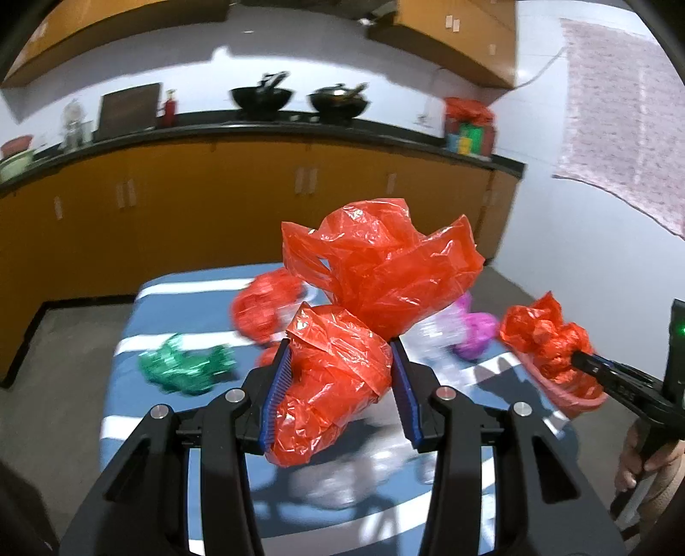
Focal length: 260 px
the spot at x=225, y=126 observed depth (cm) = 78
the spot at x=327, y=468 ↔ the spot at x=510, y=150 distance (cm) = 215
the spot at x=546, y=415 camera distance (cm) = 24
